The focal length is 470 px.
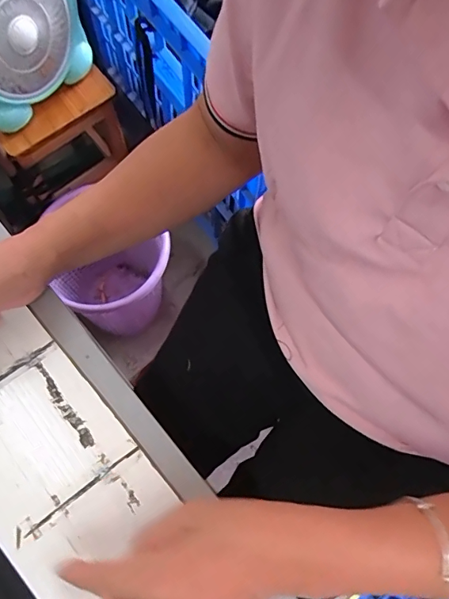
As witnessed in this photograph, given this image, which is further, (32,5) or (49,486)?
(32,5)

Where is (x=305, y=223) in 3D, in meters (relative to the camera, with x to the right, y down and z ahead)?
(0.051, -0.046, 0.318)

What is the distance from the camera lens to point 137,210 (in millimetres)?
415

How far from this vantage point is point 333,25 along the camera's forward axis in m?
0.246

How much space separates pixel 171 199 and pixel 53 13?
1.768ft

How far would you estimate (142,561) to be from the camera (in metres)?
0.243

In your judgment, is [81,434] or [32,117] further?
[32,117]

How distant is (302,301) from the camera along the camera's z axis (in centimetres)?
42.1

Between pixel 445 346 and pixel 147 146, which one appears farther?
pixel 147 146

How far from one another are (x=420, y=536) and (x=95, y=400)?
243 millimetres

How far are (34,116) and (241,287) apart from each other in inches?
21.74

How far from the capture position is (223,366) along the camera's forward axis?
1.757ft

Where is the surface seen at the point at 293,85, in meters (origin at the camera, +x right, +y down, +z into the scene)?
(0.035, -0.110, 0.271)

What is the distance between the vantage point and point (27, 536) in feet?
1.024

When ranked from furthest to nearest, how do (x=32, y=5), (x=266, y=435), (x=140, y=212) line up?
(x=32, y=5)
(x=266, y=435)
(x=140, y=212)

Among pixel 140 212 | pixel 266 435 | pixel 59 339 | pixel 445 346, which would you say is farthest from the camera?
pixel 266 435

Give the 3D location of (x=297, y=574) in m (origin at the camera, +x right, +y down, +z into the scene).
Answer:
(0.040, 0.154, 0.243)

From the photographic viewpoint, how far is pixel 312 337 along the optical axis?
1.373 ft

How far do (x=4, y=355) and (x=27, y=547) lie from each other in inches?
5.97

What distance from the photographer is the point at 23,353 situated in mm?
367

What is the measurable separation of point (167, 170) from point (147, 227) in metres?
0.050

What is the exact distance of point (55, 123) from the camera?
842mm

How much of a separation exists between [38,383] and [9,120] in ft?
1.977
